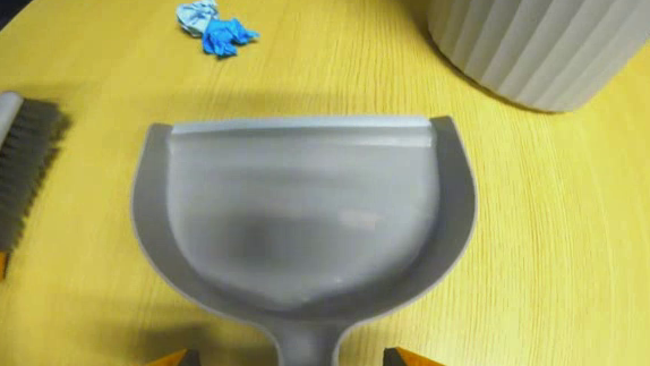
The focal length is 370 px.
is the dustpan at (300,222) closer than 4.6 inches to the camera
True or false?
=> false
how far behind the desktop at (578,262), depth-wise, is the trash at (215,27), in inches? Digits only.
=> 2.5
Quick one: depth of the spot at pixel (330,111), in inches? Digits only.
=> 10.4
